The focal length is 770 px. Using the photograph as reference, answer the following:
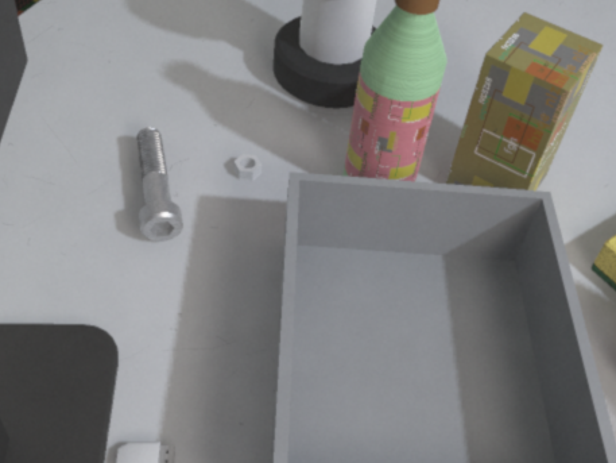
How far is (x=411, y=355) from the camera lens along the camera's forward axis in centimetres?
52.3

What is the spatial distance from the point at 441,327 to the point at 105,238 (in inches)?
9.97

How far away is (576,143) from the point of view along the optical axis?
689 millimetres

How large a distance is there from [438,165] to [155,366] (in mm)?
296

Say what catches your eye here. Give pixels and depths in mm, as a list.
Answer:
- plug [144,458]: 454 mm
- bin [436,377]: 513 mm
- box [522,105]: 545 mm
- bolt [154,177]: 583 mm

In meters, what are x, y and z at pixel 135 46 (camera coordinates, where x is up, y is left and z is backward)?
(0.174, 0.162, -0.728)

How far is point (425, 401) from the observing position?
500mm

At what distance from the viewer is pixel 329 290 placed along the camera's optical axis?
0.554 m

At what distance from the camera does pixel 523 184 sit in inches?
23.11

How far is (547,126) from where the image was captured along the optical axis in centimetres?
54.3

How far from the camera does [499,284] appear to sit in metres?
0.570

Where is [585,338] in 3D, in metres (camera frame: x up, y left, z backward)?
(-0.064, -0.167, -0.459)

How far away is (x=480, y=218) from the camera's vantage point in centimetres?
55.2
